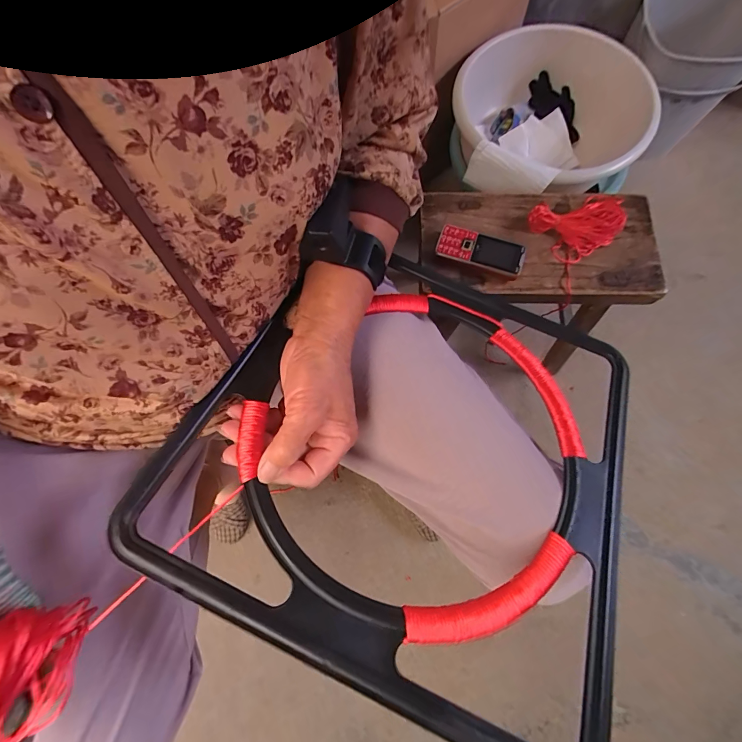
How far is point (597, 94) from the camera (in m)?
0.716
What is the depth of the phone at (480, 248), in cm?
55.1
